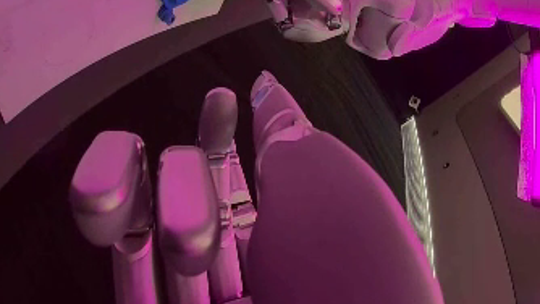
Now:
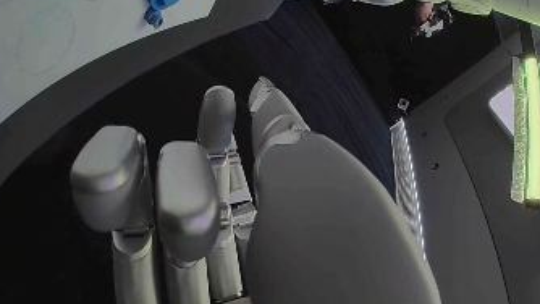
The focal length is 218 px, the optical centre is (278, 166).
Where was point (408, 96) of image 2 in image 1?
[419, 94]
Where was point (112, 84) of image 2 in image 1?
[127, 77]
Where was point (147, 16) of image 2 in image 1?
[160, 14]
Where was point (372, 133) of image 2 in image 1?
[382, 131]
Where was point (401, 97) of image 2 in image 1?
[413, 95]
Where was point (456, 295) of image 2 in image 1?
[463, 295]
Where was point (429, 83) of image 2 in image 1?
[440, 81]
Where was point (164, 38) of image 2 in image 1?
[176, 33]
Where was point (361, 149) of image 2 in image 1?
[371, 146]
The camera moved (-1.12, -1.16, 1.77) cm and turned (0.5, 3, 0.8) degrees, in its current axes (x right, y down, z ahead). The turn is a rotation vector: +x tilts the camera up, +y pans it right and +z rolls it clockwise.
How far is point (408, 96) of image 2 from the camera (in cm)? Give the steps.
Match in image 1: (419, 94)
Lens distortion: too large to triangulate
Depth ≈ 243.6 cm
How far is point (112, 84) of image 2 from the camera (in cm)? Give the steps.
Match in image 1: (127, 77)
Lens distortion: too large to triangulate
Depth ≈ 26.9 cm
